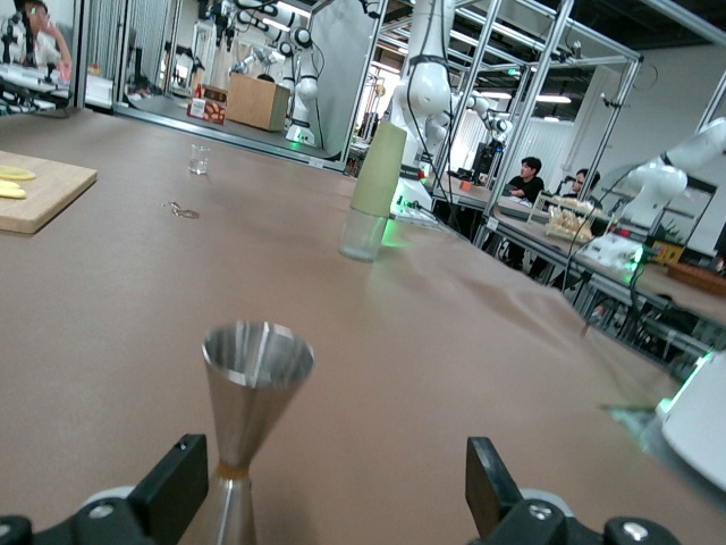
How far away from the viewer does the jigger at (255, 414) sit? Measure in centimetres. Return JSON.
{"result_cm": 16.7}
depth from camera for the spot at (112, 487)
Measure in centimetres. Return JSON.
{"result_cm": 23.4}
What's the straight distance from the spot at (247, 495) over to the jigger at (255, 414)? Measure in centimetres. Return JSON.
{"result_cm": 6.1}
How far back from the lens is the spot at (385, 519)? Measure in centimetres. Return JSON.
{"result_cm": 26.4}
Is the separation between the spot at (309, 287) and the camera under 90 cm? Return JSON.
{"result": true}
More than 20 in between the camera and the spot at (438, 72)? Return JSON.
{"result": true}
